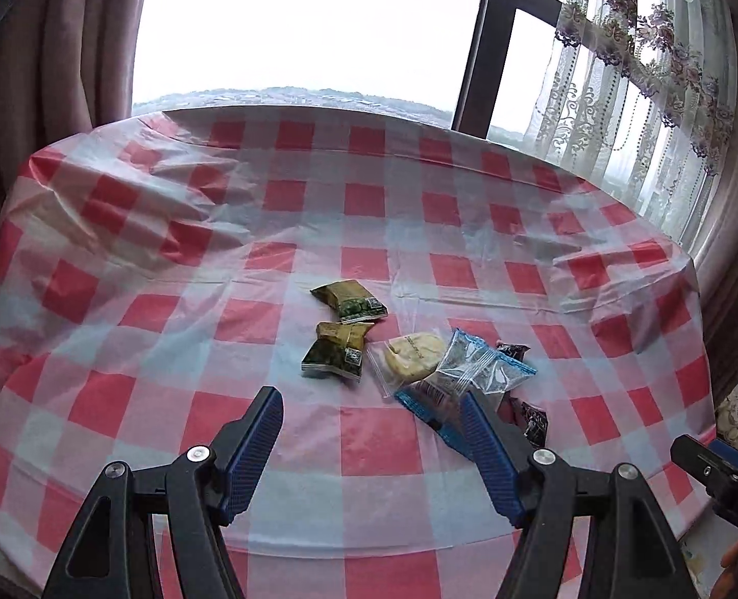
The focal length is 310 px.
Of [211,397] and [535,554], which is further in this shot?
[211,397]

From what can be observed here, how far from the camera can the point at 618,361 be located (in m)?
0.313

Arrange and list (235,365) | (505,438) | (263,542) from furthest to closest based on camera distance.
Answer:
1. (235,365)
2. (263,542)
3. (505,438)

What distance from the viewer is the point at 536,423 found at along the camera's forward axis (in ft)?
0.658

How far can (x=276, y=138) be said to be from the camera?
429mm

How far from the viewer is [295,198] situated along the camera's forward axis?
414mm

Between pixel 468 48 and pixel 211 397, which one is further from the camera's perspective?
pixel 468 48

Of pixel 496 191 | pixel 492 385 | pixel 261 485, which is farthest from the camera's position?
pixel 496 191

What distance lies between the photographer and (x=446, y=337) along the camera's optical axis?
300 mm

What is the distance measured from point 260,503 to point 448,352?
17.7cm

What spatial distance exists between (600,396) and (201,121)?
673 mm

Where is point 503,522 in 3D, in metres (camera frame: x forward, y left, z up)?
(0.161, -0.092, -0.152)

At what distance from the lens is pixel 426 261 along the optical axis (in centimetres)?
39.1

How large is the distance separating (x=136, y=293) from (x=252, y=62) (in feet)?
2.113

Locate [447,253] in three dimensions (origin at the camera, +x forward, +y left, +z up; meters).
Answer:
(0.405, -0.103, 0.061)

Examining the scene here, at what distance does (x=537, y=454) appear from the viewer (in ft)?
0.224

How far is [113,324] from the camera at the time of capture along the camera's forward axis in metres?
0.233

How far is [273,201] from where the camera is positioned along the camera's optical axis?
0.406 metres

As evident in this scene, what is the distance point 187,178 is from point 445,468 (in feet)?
1.451

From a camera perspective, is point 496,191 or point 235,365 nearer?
point 235,365

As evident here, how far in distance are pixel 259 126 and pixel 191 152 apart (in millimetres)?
116

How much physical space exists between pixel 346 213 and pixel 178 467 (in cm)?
38.8

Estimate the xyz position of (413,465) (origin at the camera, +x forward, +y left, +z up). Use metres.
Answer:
(0.193, -0.030, -0.114)
